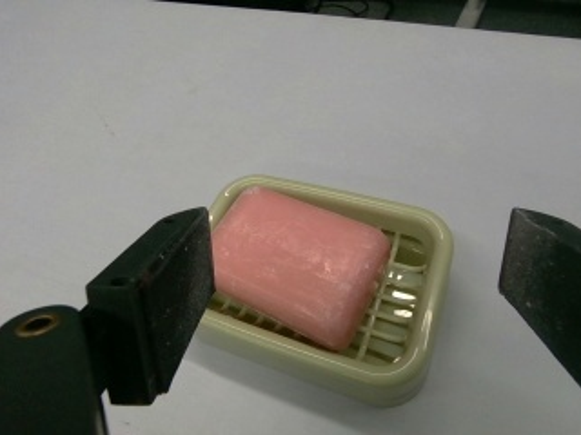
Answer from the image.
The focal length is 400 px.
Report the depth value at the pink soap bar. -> 16.7 cm
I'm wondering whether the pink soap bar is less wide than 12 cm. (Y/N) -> Y
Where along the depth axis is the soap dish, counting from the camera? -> 14.9 cm
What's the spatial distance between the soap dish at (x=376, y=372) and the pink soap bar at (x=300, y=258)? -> 5.4 cm
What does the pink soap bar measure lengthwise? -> 7.6 cm
